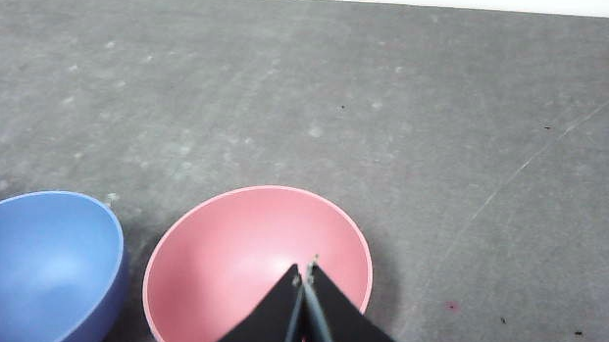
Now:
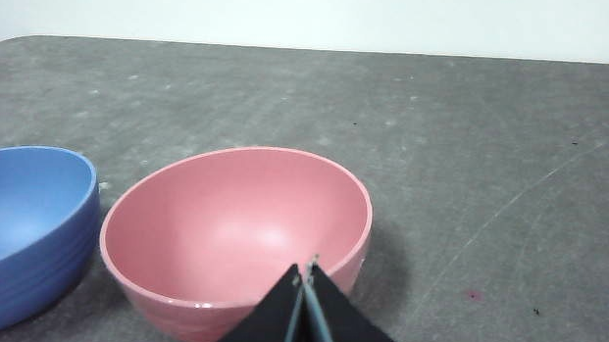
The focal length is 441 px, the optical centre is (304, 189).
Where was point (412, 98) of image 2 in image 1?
[397, 69]
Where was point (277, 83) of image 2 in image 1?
[260, 51]
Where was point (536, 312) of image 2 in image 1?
[503, 320]
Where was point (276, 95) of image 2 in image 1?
[261, 68]
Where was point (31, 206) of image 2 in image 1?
[57, 241]
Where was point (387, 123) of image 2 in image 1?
[374, 106]
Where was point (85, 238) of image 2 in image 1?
[122, 288]
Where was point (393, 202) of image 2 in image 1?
[383, 206]
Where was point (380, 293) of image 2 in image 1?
[376, 307]
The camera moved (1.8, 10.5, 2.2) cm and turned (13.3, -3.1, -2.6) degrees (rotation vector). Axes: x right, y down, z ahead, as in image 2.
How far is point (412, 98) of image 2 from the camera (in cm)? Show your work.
Same point in image 1: (397, 69)
Lens distortion: small
Corrected for the turn = (397, 69) rotated by (-13.3, 3.1, 2.6) degrees = (422, 178)
Shift in y = 178 - 98 = 80 px
Pixels from centre = 178 - 189 = -11 px
Depth = (focal length * move down - pixels from centre * move ahead) / shift = (441 * 10.5 - (-11) * 2.2) / 80 = (4630.5 - (-24.2)) / 80 = 4654.7 / 80 = 58.2 cm
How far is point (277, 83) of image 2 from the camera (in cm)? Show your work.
Same point in image 1: (260, 51)
Lens distortion: small
Corrected for the turn = (260, 51) rotated by (-13.3, 3.1, 2.6) degrees = (289, 157)
Shift in y = 157 - 83 = 74 px
Pixels from centre = 157 - 189 = -32 px
Depth = (focal length * move down - pixels from centre * move ahead) / shift = (441 * 10.5 - (-32) * 2.2) / 74 = (4630.5 - (-70.4)) / 74 = 4700.9 / 74 = 63.5 cm
